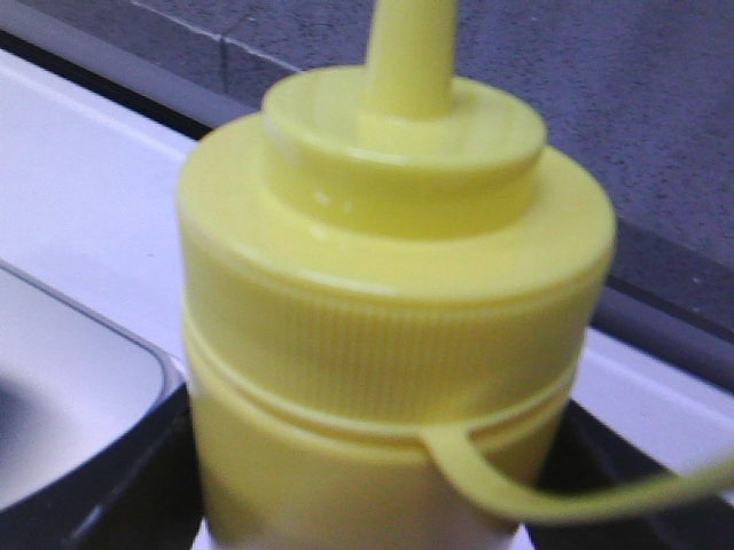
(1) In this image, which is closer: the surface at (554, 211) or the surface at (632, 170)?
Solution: The surface at (554, 211)
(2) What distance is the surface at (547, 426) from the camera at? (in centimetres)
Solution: About 8cm
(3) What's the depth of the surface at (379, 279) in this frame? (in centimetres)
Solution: About 6cm
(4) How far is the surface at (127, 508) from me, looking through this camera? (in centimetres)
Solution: About 7cm
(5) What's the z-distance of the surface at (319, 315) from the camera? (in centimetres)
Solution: About 6cm
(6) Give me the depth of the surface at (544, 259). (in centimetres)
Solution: About 7cm
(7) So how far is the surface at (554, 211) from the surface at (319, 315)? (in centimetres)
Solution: About 4cm
